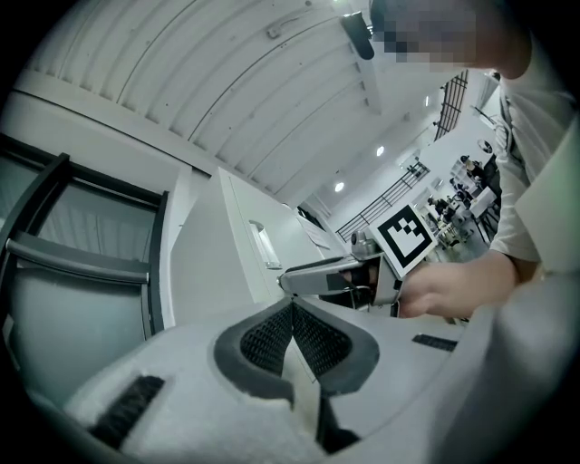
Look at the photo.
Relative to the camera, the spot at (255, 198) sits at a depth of 34.8 cm.
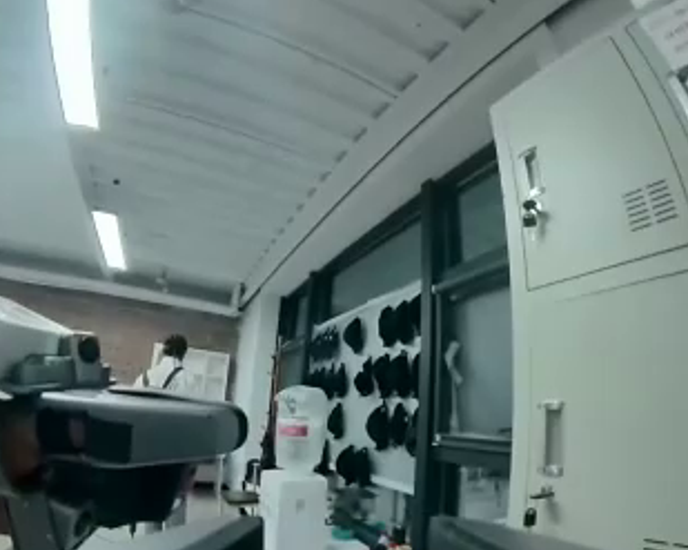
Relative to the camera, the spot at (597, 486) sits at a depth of 30.8 cm.
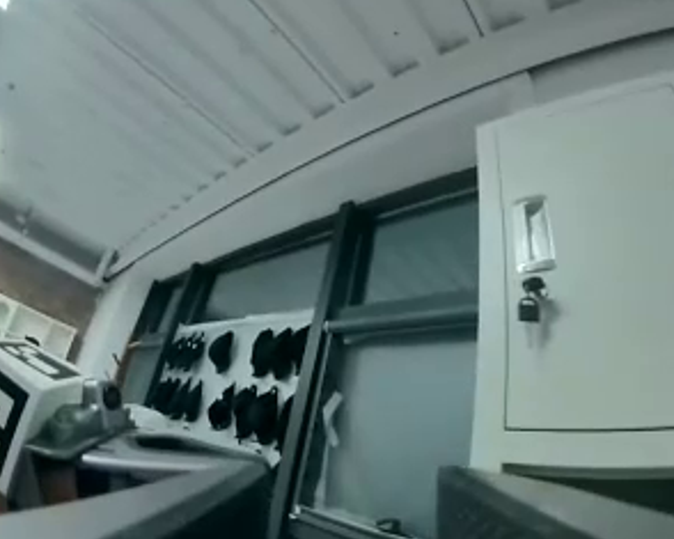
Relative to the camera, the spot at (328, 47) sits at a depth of 144.6 cm.
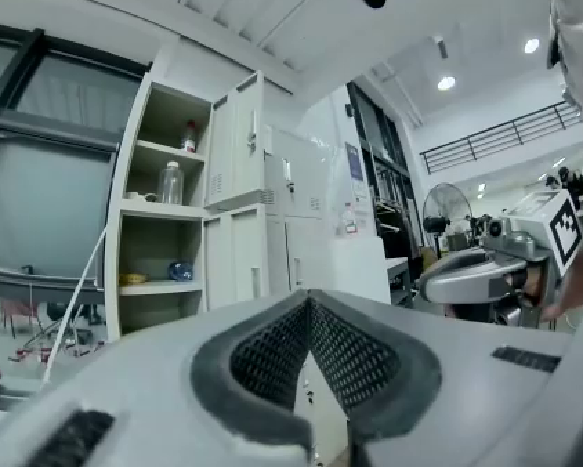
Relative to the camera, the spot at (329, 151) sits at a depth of 126.3 cm.
